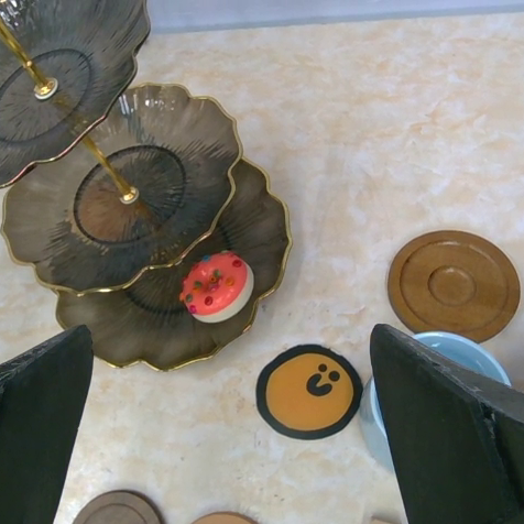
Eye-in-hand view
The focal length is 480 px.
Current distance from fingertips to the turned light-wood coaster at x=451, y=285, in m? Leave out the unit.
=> 0.336
